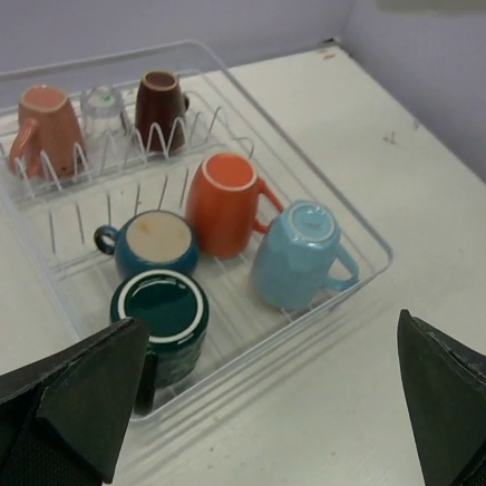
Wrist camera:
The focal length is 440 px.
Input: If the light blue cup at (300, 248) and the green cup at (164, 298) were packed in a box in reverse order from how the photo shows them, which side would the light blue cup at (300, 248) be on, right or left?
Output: left
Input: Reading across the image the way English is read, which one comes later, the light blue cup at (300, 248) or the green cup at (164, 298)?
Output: the light blue cup
